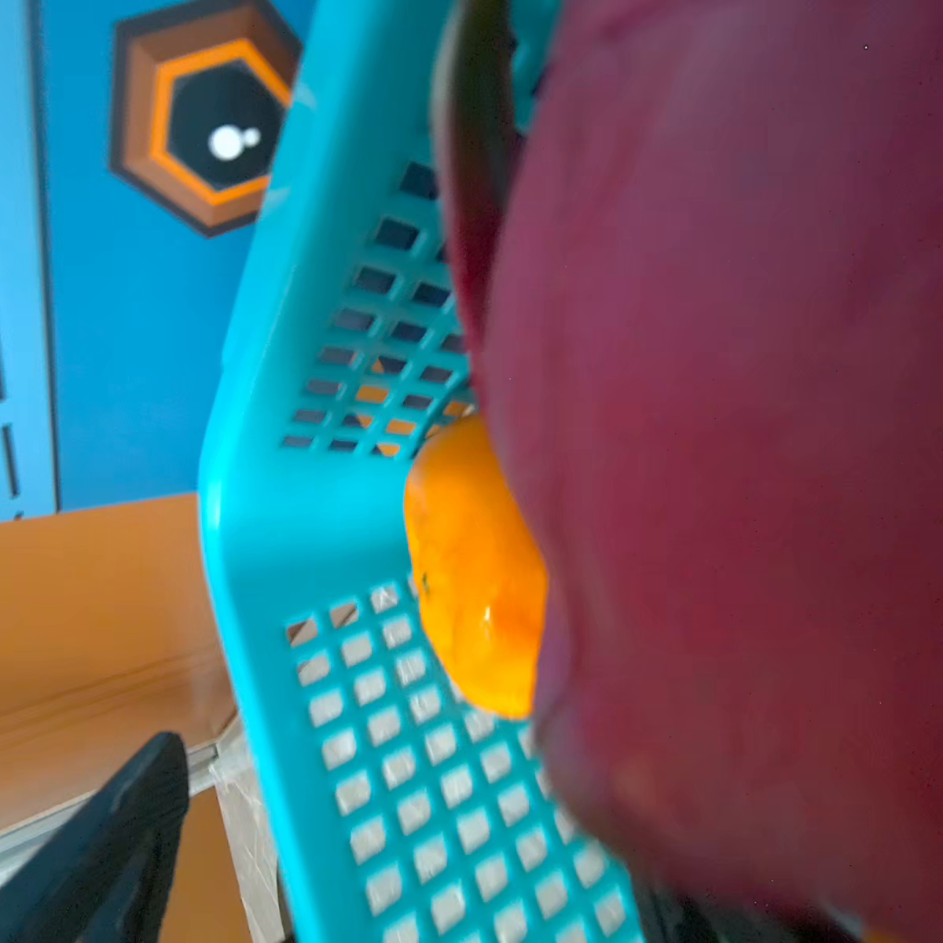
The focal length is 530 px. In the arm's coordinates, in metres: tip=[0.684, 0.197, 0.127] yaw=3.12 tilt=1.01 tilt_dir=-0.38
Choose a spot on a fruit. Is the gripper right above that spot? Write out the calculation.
Fruit: pixel (475, 558)
Going straight down, the gripper lands at: (526, 691)
Error right in the image: about -0.012 m
Error up in the image: about 0.026 m
Image right, in the arm's axes = (cos(yaw), sin(yaw)) = (cos(3.12), sin(3.12)) = (-1.000, 0.022)
Image up, in the arm's axes = (-sin(yaw), cos(yaw)) = (-0.022, -1.000)
Move = error right * image right + error up * image up = -0.012 * (-1.000, 0.022) + 0.026 * (-0.022, -1.000) = (0.011, -0.026) m
Goal = tip + move = (0.684, 0.197) + (0.011, -0.026) = (0.695, 0.171) m
Distance to move = sqrt(0.011^2 + (-0.026)^2) = 0.028 m
Lined up (within 0.02 m)? 0.028 >= 0.02, so no
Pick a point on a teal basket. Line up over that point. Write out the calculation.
Teal basket: pixel (428, 842)
Going straight down, the gripper lands at: (526, 691)
Error right in the image: about -0.025 m
Error up in the image: about -0.051 m
Image right, in the arm's axes = (cos(yaw), sin(yaw)) = (cos(3.12), sin(3.12)) = (-1.000, 0.022)
Image up, in the arm's axes = (-sin(yaw), cos(yaw)) = (-0.022, -1.000)
Move = error right * image right + error up * image up = -0.025 * (-1.000, 0.022) + (-0.051) * (-0.022, -1.000) = (0.026, 0.050) m
Goal = tip + move = (0.684, 0.197) + (0.026, 0.050) = (0.710, 0.247) m
Distance to move = sqrt(0.026^2 + 0.050^2) = 0.056 m
Lined up already (within 0.02 m)? 0.056 >= 0.02, so no
